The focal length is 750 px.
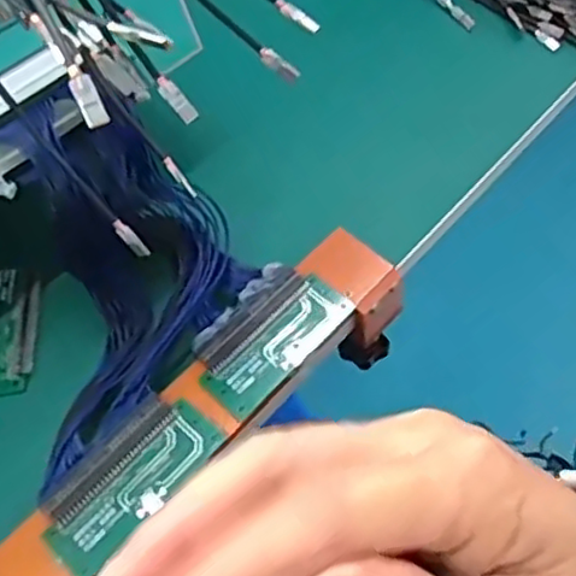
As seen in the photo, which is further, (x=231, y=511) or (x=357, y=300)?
(x=357, y=300)

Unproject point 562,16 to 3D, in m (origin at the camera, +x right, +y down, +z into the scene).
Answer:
(0.233, -0.230, 0.593)

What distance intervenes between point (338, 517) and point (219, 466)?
0.044m

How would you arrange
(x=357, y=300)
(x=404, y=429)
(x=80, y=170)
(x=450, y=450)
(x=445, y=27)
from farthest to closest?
(x=445, y=27), (x=357, y=300), (x=80, y=170), (x=404, y=429), (x=450, y=450)

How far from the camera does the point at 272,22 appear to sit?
62.4 centimetres

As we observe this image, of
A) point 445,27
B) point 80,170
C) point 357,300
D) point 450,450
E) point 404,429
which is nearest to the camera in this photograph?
point 450,450

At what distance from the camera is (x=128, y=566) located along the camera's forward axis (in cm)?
19.5

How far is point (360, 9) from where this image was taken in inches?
25.01

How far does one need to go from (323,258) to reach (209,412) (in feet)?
0.407

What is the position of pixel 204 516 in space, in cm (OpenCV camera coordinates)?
(-2.0, 5.6, 19.9)

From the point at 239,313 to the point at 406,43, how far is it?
302 millimetres

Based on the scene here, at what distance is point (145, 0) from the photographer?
480 millimetres

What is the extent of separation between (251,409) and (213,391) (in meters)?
0.025

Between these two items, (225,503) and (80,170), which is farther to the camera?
(80,170)

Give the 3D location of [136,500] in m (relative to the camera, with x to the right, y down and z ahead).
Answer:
(-0.080, 0.113, 0.439)

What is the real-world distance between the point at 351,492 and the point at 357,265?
334mm

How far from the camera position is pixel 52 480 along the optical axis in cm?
44.4

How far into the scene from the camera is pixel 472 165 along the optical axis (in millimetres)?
619

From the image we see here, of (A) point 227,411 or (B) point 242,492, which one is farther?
(A) point 227,411

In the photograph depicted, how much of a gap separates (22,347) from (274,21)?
1.078ft

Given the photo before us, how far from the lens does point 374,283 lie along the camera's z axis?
493 mm

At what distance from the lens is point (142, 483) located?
0.443 metres

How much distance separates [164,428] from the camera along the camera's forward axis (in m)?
0.456
